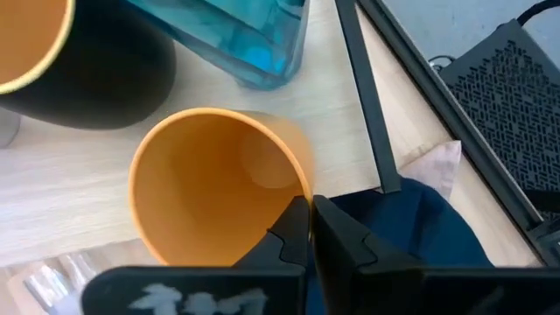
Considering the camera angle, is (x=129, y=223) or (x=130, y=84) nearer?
(x=130, y=84)

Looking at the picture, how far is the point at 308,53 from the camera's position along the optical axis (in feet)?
0.746

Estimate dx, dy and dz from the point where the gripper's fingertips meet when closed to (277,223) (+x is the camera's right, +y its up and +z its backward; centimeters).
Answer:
(-1.2, 0.0, 2.9)

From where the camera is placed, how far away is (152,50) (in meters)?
0.177

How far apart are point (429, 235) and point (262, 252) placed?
0.252 metres

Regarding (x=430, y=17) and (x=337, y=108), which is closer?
(x=337, y=108)

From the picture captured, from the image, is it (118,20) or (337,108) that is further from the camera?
(337,108)

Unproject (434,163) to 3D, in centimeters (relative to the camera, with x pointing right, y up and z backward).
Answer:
(17.6, -0.6, -32.4)

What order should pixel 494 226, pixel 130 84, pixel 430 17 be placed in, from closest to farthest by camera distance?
pixel 130 84 → pixel 494 226 → pixel 430 17

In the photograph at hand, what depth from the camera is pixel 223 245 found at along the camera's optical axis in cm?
14.4

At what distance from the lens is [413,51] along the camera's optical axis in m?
0.338

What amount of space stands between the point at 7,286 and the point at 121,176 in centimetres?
36.1

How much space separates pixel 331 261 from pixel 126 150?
22.1 cm

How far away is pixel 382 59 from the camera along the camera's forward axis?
365 mm

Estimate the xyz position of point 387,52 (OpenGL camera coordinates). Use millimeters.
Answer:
(135, 136, -362)

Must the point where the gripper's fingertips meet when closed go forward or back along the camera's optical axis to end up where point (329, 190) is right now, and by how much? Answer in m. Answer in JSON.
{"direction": "forward", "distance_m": 0.110}

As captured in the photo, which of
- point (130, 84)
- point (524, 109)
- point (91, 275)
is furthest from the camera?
point (524, 109)

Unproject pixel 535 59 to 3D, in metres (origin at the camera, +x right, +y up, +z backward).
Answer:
(0.483, 0.187, -0.533)

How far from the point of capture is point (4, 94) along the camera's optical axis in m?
0.134

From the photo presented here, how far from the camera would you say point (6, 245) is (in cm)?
25.0

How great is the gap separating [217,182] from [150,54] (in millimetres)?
91

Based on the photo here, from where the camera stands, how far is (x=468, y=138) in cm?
33.1

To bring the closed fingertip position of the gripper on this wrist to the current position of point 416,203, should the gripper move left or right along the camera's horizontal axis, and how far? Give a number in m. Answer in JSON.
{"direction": "right", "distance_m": 0.115}

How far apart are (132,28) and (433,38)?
106.7 cm

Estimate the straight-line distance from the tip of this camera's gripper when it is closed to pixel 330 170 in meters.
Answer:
0.115

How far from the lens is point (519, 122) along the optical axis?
536 millimetres

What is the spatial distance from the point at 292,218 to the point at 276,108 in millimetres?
157
